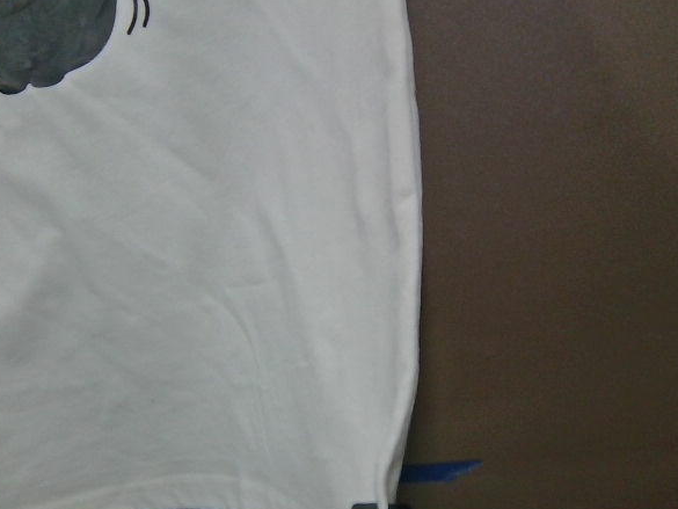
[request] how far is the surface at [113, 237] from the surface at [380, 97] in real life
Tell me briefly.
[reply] Somewhere around 16.5 centimetres.
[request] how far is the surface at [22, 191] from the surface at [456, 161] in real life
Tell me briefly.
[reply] Somewhere around 24.3 centimetres.
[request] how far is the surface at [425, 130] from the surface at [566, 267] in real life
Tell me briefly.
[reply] Somewhere around 9.0 centimetres.
